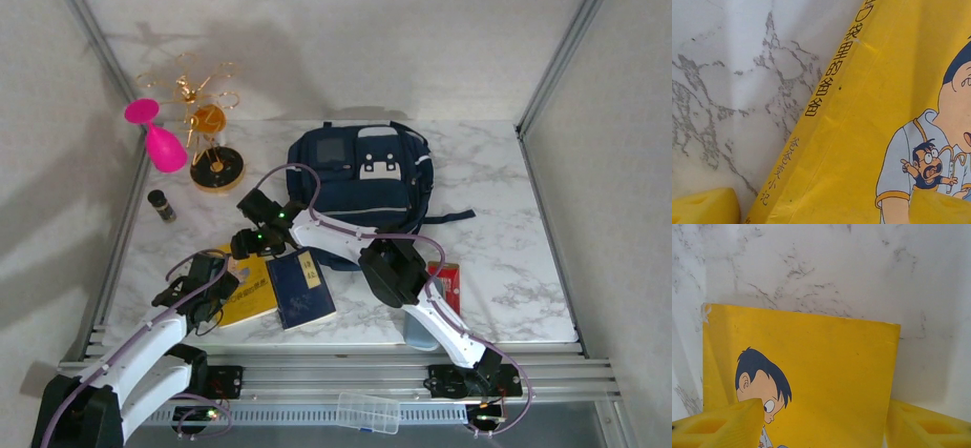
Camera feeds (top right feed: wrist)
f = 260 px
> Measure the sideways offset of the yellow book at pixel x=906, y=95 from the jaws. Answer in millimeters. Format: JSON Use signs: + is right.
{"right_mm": 29}
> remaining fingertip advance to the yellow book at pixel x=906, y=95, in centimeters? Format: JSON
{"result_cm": 1.6}
